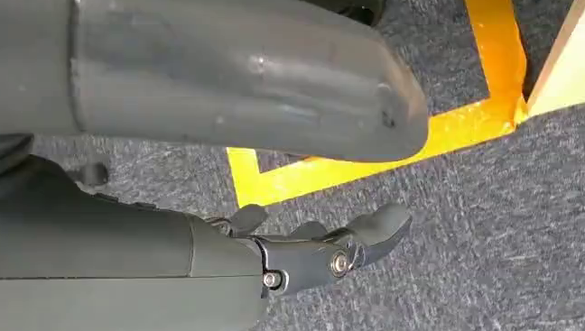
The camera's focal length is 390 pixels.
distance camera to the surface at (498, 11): 56.9 cm
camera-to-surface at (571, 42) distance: 29.7 cm
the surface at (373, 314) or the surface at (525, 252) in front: the surface at (525, 252)
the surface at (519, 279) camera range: 52.8 cm
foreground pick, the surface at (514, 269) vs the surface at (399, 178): the surface at (514, 269)
